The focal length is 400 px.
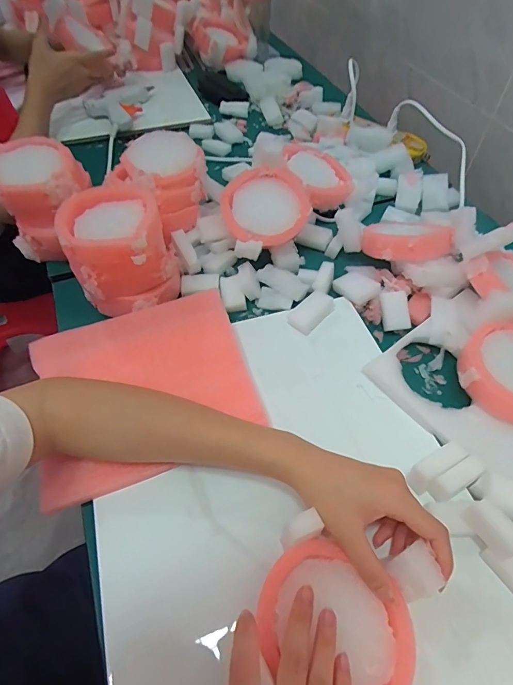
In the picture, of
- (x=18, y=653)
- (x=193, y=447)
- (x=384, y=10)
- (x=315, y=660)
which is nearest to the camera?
(x=315, y=660)

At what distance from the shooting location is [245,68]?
2.682 ft

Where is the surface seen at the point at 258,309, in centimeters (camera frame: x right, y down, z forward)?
(0.3, -3.8, 46.0)

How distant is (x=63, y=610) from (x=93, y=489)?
173mm

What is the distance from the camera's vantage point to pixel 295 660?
0.772ft

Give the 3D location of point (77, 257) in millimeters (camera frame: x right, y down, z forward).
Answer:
(-169, -80, 379)

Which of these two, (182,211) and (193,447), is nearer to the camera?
(193,447)

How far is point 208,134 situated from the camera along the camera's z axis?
27.85 inches

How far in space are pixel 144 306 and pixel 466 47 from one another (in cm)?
73.9

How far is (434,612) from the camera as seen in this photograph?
0.278 metres

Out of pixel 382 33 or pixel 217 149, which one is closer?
pixel 217 149

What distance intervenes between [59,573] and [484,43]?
3.218 feet

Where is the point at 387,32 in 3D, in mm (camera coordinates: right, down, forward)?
(279, -659, 853)

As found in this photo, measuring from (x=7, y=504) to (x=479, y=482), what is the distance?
3.746 ft

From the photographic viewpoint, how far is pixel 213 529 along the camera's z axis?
0.316 m

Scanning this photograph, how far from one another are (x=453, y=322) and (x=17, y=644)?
1.746 feet

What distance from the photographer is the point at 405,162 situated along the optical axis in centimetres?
60.4

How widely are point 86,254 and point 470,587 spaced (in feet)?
1.364

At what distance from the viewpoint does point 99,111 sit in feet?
2.240

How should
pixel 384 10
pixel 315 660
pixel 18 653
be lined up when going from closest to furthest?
pixel 315 660, pixel 18 653, pixel 384 10

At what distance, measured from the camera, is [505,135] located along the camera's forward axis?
66.2 cm

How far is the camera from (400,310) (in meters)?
0.436

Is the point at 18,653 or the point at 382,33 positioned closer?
the point at 18,653
